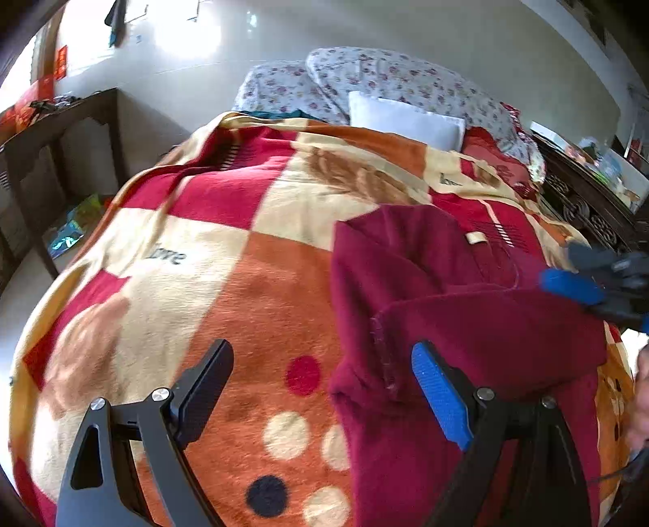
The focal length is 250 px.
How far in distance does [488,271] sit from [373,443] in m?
0.219

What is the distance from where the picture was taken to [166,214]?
25.3 centimetres

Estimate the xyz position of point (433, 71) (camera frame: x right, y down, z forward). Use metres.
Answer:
(0.404, -0.732, 0.618)

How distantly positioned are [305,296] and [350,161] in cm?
22.8

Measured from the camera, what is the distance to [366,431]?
14.5 centimetres

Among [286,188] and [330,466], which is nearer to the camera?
[330,466]

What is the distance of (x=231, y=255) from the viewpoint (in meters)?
0.227

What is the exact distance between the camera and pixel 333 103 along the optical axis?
703 mm

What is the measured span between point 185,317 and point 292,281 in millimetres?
98

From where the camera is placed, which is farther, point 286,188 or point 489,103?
point 489,103

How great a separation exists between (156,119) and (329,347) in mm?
1531

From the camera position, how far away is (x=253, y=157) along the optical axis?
0.378m

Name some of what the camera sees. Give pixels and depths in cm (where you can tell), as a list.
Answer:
- carved dark cabinet (584, 202)
- white pillow (405, 118): 64.1 cm
- dark red fleece garment (446, 324)
- dark wooden table (58, 132)
- small cream tag (476, 237): 27.5 cm

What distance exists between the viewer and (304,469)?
13.0 cm

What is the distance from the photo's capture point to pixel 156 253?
0.218 metres

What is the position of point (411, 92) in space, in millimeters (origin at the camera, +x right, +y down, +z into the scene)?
(310, -629, 663)

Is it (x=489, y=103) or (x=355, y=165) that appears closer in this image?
(x=355, y=165)

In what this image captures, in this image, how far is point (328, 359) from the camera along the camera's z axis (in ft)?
0.624
